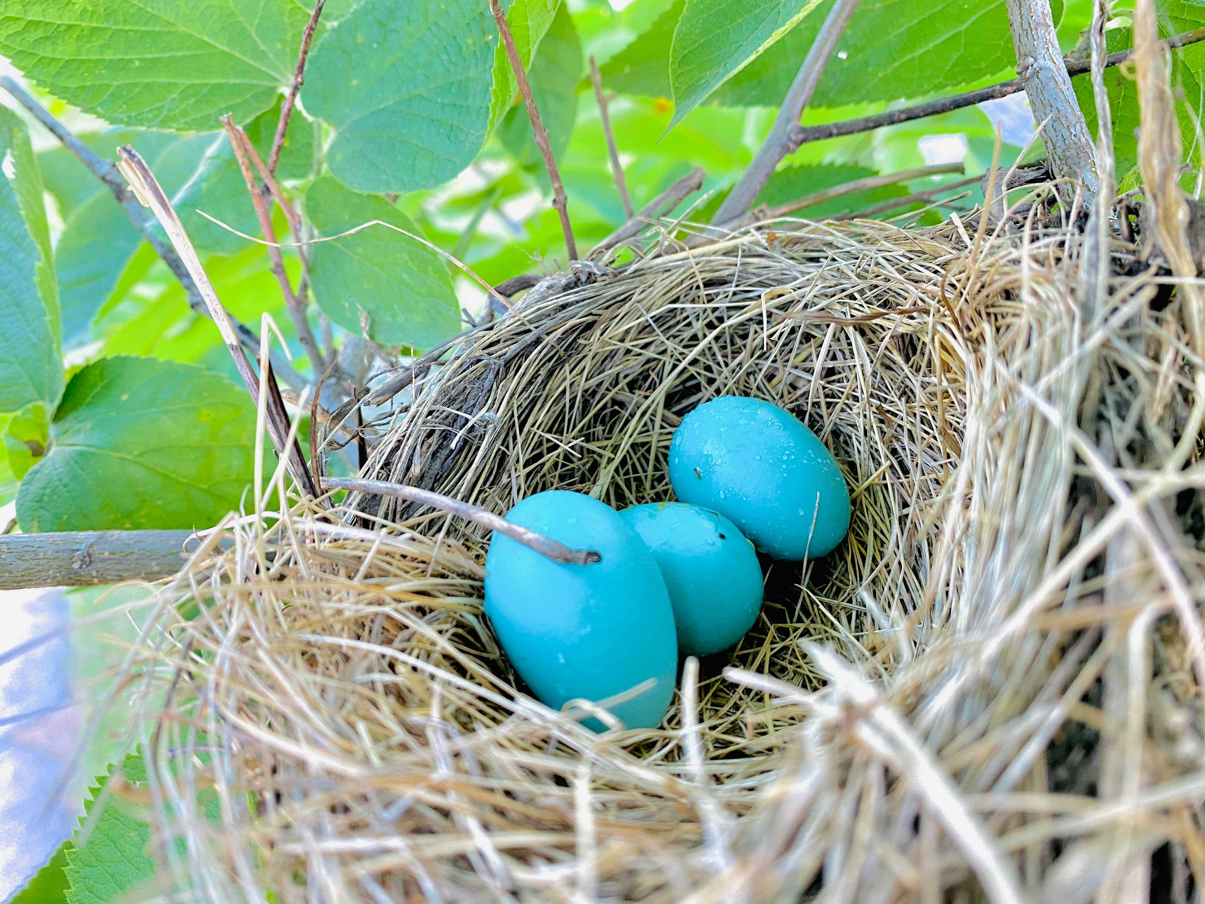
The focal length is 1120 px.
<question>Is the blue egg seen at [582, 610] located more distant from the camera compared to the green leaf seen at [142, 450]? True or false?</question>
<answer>false</answer>
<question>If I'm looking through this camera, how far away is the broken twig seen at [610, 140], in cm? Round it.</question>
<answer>about 20 centimetres</answer>
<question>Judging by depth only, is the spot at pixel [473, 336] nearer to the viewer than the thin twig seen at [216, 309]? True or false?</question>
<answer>false</answer>
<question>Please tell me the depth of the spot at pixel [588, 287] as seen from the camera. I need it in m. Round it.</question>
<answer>about 0.18 metres</answer>
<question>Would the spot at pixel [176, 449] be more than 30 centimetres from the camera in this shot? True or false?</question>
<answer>false</answer>
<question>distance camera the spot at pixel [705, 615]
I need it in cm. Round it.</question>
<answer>about 15 centimetres</answer>
